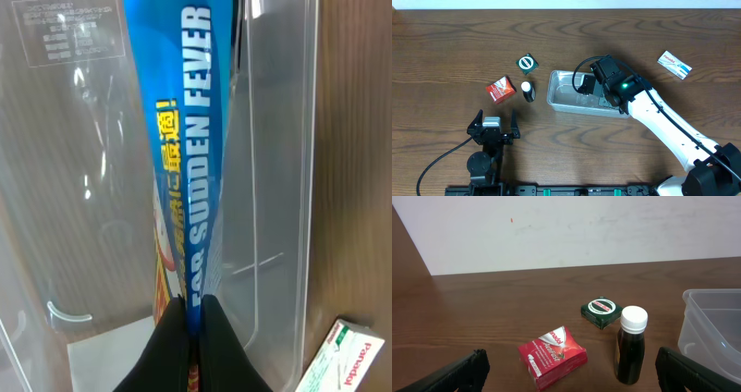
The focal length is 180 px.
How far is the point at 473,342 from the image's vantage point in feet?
1.151

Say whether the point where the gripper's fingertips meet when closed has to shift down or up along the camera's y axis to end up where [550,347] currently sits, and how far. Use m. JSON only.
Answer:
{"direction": "down", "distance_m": 0.048}

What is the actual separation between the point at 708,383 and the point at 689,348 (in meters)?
0.254

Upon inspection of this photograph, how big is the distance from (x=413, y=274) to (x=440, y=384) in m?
0.754

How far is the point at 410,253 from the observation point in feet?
2.000

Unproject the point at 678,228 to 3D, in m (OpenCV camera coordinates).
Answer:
(0.341, -0.202, 0.541)

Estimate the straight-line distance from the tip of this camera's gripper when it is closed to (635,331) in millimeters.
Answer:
135

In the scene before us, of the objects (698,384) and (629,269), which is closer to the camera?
(698,384)

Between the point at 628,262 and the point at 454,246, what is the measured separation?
2.003 feet

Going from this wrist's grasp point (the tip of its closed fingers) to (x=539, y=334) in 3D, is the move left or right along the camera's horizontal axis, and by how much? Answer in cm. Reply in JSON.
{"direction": "left", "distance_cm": 5.7}

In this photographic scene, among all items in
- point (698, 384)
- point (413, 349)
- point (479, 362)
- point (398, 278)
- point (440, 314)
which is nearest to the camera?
point (698, 384)

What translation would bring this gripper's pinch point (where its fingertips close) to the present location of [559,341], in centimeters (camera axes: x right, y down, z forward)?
(-1.2, 4.2, 18.8)

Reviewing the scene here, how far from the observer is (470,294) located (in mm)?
522

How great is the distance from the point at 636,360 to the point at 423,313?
0.517m

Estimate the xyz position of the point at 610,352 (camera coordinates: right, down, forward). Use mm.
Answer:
(72, 99, 299)

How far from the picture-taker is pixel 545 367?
0.246 metres

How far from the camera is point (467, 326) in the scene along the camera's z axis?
1.295 ft

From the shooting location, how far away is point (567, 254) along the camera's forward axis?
23.84 inches

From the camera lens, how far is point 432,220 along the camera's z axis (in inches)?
22.81

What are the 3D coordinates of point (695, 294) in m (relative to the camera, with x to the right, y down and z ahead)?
(0.184, 0.001, 0.252)

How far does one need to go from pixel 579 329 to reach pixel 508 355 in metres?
0.141

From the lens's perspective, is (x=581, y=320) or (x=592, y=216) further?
(x=592, y=216)

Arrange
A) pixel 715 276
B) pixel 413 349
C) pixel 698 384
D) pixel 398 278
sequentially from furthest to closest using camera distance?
pixel 398 278 → pixel 715 276 → pixel 413 349 → pixel 698 384

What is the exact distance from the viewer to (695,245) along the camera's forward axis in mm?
563

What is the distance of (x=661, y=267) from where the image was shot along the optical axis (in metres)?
0.557

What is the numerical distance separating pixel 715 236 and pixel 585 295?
18.19 inches

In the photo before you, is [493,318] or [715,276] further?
[715,276]
